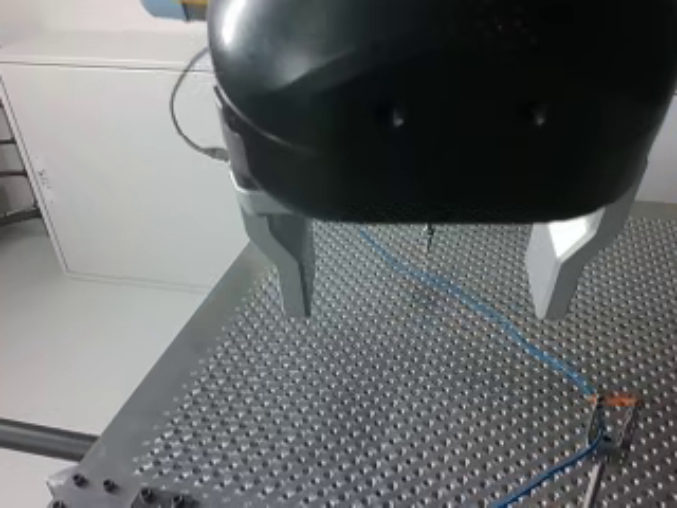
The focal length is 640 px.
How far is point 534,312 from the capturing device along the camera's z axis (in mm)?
770

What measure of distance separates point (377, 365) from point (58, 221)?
1621 millimetres

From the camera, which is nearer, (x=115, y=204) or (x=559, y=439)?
(x=559, y=439)

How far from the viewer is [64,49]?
1781mm

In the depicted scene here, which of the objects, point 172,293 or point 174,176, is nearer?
point 174,176

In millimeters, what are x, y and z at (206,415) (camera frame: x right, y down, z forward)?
(-134, 164, 656)

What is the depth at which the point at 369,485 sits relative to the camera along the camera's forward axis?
1.878 feet

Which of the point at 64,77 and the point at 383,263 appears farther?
the point at 64,77

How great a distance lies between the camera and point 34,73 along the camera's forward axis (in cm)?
176.8

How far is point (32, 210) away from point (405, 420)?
2.072 metres

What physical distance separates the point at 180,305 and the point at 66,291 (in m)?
0.390

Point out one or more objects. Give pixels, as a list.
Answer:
- clip [614, 407]

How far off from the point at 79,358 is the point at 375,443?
1.398 m

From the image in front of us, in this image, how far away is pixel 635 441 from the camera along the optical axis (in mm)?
595

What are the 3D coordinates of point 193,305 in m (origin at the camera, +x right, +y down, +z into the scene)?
(-0.440, 0.159, 1.984)

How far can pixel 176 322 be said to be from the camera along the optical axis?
191.7cm

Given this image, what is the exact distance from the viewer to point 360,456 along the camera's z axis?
23.62 inches

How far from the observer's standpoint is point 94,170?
189.0 cm
